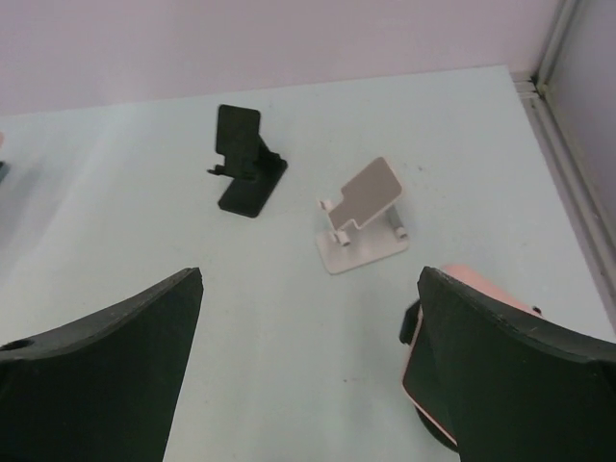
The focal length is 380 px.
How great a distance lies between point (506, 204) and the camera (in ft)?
1.612

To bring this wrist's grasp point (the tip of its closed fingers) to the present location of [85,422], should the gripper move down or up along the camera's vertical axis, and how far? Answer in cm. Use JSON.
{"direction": "down", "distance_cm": 2.1}

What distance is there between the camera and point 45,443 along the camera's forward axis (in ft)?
0.221

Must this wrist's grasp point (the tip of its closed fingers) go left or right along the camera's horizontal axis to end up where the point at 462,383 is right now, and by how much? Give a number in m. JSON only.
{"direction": "right", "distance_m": 0.044}

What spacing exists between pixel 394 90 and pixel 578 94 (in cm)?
28.1

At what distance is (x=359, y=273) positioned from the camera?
469 millimetres

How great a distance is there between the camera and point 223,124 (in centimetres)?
50.6

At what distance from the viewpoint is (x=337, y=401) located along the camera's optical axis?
15.35 inches

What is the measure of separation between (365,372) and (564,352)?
14.08 inches

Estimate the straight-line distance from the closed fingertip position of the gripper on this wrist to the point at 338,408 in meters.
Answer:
0.289

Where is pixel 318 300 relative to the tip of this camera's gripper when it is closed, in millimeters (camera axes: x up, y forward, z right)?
(-64, 309, 8)

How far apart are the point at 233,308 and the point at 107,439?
0.394m

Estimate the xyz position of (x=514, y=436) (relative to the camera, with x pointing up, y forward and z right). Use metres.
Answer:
(-0.044, 0.080, 0.044)

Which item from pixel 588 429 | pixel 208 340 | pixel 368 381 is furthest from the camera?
pixel 208 340

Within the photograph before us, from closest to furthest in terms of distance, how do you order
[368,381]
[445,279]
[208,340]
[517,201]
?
[445,279] → [368,381] → [208,340] → [517,201]

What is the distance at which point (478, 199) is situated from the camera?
0.502 metres

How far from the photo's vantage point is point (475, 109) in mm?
600

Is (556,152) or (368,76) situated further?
(368,76)

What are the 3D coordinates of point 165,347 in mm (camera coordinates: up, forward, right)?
(-34, 113, -44)

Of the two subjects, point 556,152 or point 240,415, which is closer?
point 240,415

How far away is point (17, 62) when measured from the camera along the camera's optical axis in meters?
0.707

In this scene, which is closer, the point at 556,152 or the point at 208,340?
the point at 208,340

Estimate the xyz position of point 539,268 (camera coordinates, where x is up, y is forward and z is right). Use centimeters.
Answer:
(-4.0, 43.5, 26.5)

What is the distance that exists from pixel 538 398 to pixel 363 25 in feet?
2.156

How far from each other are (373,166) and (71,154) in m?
0.601

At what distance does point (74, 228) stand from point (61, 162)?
7.35 inches

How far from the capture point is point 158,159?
655 mm
